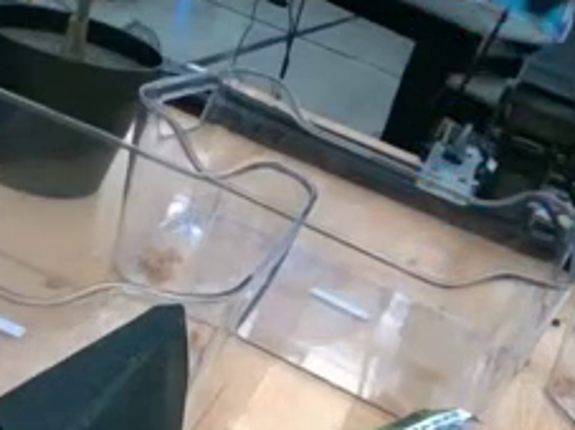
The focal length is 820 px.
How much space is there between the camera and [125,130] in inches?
21.53

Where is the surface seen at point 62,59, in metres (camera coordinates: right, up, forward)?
(-0.135, 0.094, 0.498)

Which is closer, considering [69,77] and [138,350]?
[138,350]

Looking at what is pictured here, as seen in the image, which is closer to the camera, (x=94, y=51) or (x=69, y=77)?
(x=69, y=77)

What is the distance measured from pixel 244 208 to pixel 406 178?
1.226ft

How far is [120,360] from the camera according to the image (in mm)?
89

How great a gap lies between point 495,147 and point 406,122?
1.677ft

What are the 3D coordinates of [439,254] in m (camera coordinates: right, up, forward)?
(0.130, -0.033, 0.695)

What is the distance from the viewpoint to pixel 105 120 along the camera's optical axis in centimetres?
52.5

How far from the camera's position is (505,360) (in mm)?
431

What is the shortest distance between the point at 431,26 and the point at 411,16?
0.141 ft

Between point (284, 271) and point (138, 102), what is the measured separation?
170mm

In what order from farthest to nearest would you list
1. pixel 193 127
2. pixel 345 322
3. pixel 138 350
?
pixel 193 127 → pixel 345 322 → pixel 138 350

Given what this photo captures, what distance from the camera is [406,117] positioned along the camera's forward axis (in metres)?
1.261

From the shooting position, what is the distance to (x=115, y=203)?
552mm

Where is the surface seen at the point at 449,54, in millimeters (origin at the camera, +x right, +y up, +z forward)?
(242, 240, 1202)

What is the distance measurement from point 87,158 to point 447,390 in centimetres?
26.9

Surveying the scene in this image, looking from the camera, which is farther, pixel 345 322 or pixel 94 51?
pixel 94 51

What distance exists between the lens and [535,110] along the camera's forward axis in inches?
28.82

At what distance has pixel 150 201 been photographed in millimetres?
510

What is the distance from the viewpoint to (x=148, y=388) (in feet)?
0.299

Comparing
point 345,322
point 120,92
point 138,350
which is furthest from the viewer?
point 120,92
